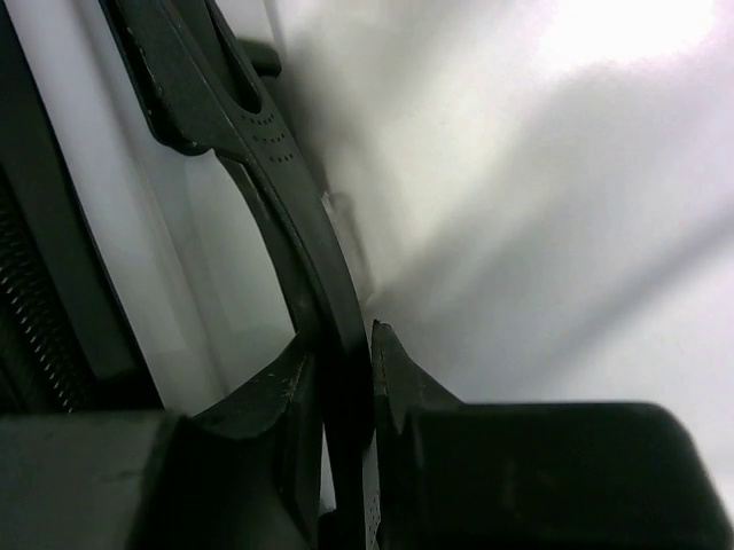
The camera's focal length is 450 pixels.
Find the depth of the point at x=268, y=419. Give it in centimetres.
7.1 cm
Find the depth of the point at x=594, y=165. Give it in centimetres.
13.7 cm
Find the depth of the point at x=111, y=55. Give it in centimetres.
12.1 cm
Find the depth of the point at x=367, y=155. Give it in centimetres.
16.8 cm
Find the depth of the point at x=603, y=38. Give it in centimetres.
12.5 cm
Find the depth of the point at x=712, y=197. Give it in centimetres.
12.7 cm
